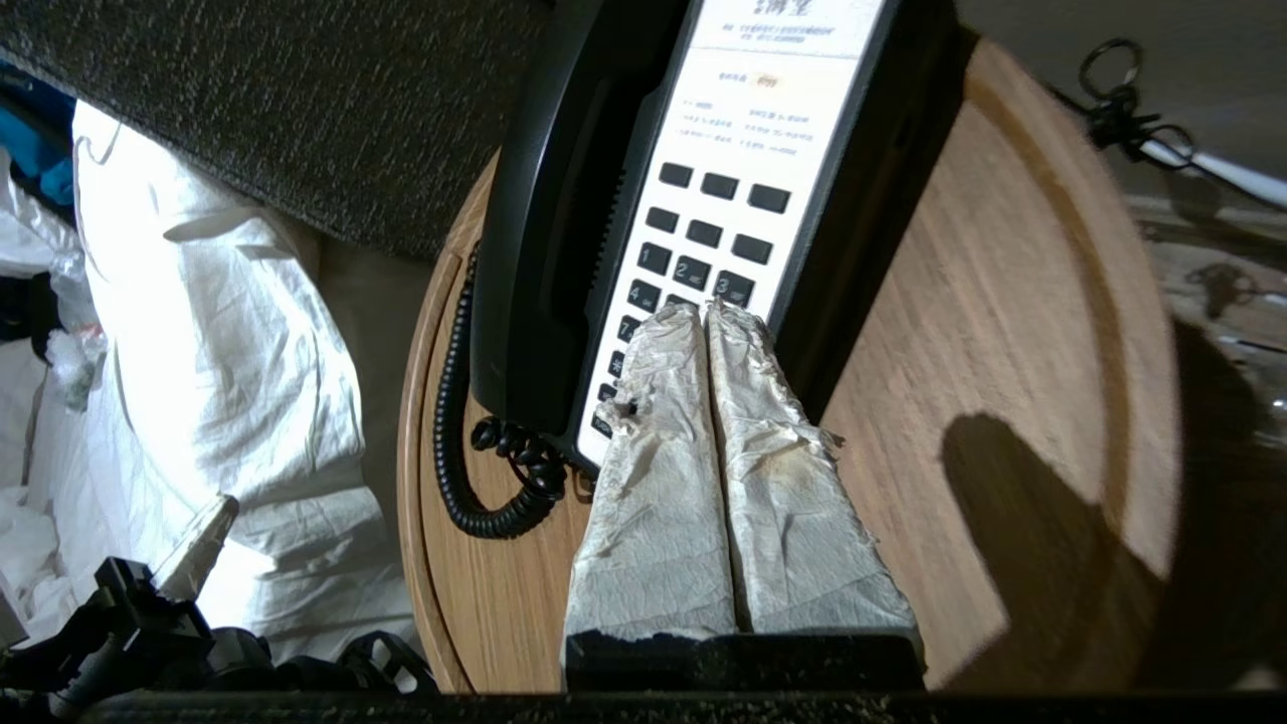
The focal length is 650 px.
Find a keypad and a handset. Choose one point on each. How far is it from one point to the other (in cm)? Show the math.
Keypad: at (655, 257), depth ≈ 24.9 cm
Handset: at (596, 71), depth ≈ 24.0 cm
Offset in the image plane ≈ 7.2 cm
Depth offset = 24.9 − 24.0 = 0.9 cm
Total distance = √(offset in the image plane² + depth offset²) = √(7.2² + 0.9²) = 7.3 cm
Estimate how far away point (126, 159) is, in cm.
56.6
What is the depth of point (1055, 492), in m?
0.19
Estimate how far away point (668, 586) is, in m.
0.07
